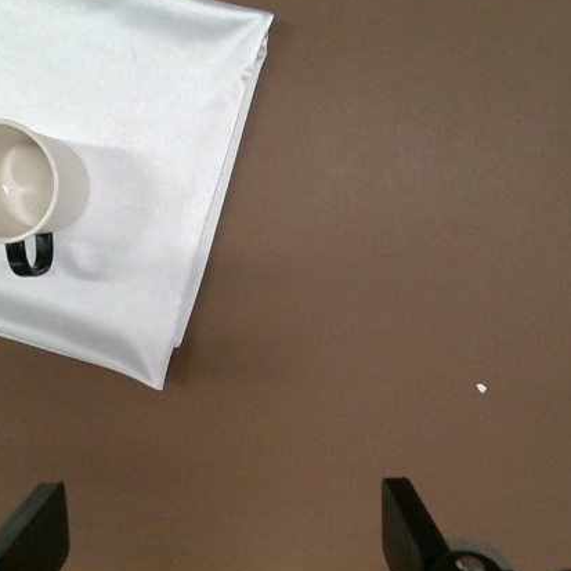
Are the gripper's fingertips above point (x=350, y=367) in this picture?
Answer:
no
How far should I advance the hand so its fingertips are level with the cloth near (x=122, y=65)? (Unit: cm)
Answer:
~34.1 cm
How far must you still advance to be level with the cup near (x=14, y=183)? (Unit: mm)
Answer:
~349 mm
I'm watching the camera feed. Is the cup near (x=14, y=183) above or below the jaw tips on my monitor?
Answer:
above
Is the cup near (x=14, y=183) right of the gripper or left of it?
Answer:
left
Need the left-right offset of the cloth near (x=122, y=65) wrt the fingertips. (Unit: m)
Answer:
0.110 m left
